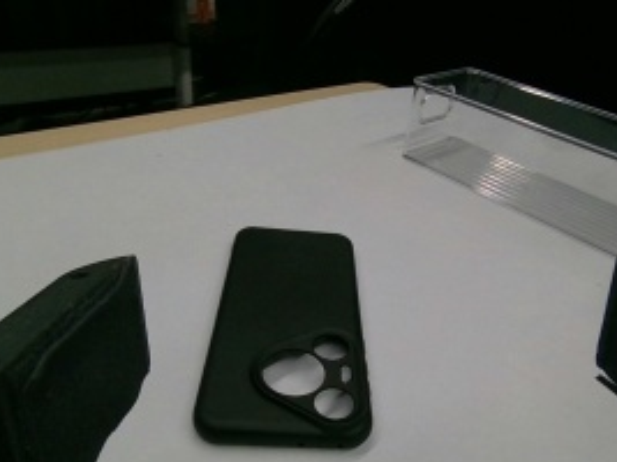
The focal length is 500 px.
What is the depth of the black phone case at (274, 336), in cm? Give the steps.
True span ~ 7.4 cm
Edges: (214, 334), (362, 341)
Span in the image = sqrt((362 - 214)**2 + (341 - 334)**2) = 148 px
Depth = focal length * true span / span in the image = 500 * 7.4 / 148 = 25.0 cm
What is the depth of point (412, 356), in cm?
27.0
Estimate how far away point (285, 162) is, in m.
0.451
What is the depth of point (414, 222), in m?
0.391
